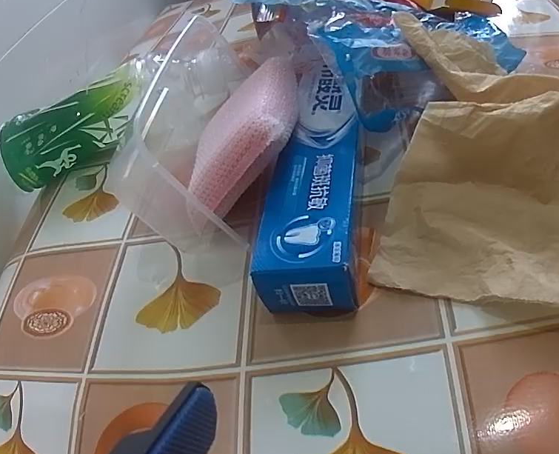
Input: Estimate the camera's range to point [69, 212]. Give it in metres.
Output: 0.345 meters
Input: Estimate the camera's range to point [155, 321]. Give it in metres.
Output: 0.247 meters
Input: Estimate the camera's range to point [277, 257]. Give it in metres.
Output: 0.208 meters
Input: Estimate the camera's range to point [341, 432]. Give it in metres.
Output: 0.176 meters
